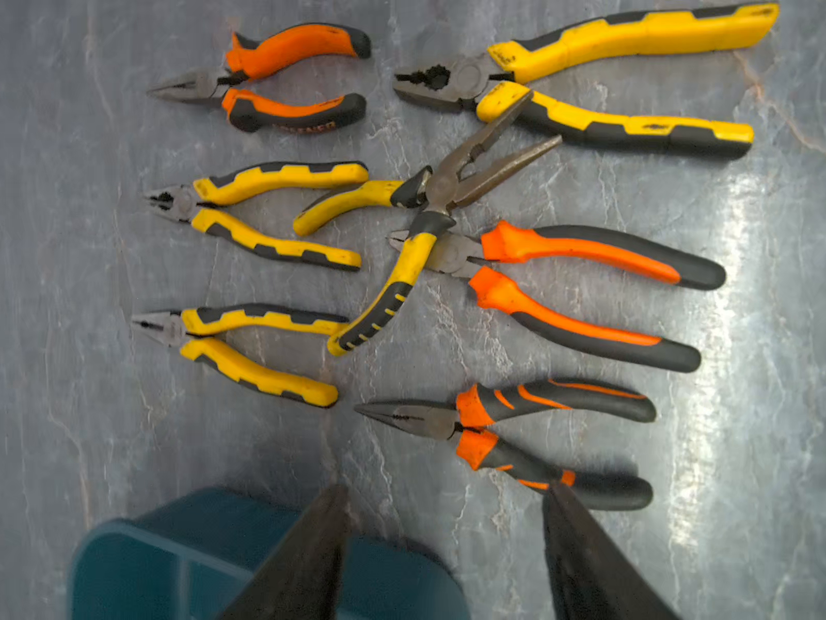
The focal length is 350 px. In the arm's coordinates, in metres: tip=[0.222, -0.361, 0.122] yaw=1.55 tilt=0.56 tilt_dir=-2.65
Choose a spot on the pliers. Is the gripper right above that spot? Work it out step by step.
Pliers: pixel (253, 59)
Spot straight below the gripper: (489, 410)
Offset right in the image: about -0.145 m
Offset up in the image: about 0.196 m
Image right, in the arm's axes = (cos(yaw), sin(yaw)) = (cos(1.55), sin(1.55)) = (0.021, 1.000)
Image up, in the arm's axes = (-sin(yaw), cos(yaw)) = (-1.000, 0.021)
Move = offset right * image right + offset up * image up = -0.145 * (0.021, 1.000) + 0.196 * (-1.000, 0.021) = (-0.199, -0.141) m
New position = tip + move = (0.222, -0.361) + (-0.199, -0.141) = (0.023, -0.502) m
Length of the move = sqrt((-0.199)^2 + (-0.141)^2) = 0.244 m
Lined up (within 0.02 m)? 0.244 >= 0.02, so no
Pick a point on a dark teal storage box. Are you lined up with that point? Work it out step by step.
Dark teal storage box: pixel (167, 564)
Spot straight below the gripper: (489, 410)
Offset right in the image: about -0.236 m
Offset up in the image: about -0.124 m
Image right, in the arm's axes = (cos(yaw), sin(yaw)) = (cos(1.55), sin(1.55)) = (0.021, 1.000)
Image up, in the arm's axes = (-sin(yaw), cos(yaw)) = (-1.000, 0.021)
Move = offset right * image right + offset up * image up = -0.236 * (0.021, 1.000) + (-0.124) * (-1.000, 0.021) = (0.119, -0.239) m
New position = tip + move = (0.222, -0.361) + (0.119, -0.239) = (0.341, -0.600) m
Length of the move = sqrt(0.119^2 + (-0.239)^2) = 0.267 m
Lined up (within 0.02 m)? 0.267 >= 0.02, so no
